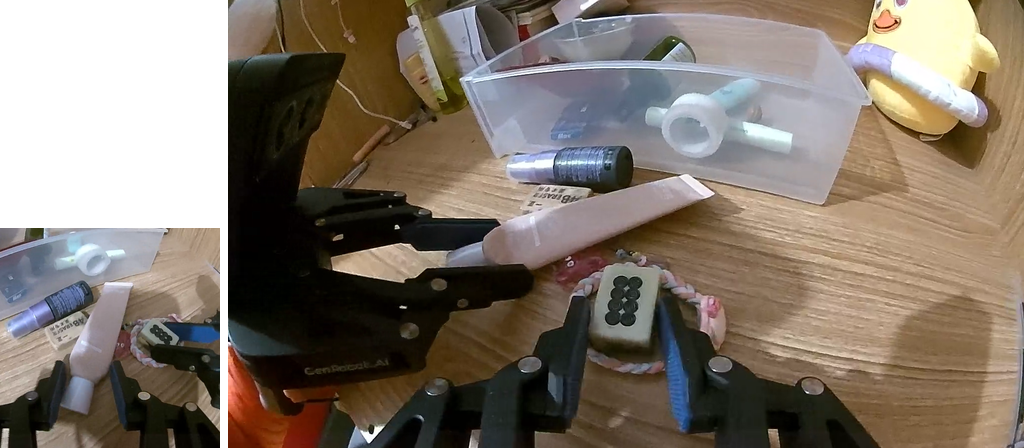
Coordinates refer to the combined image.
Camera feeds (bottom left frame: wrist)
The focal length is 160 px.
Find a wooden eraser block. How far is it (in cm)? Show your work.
Location: (66, 331)
Edge pixels: (49, 341), (86, 323)
Size in the image = √((86 - 49)² + (341 - 323)²) = 41 px
Actual size ≈ 3.7 cm
Depth = focal length · actual size / size in the image = 160 · 3.7 / 41 = 14.4 cm
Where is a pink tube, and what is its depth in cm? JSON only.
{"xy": [101, 329], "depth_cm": 13.9}
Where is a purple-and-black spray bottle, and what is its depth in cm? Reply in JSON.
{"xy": [52, 308], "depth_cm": 14.0}
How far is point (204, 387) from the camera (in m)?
0.119
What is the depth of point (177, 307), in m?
0.181
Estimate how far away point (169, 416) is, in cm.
6.2
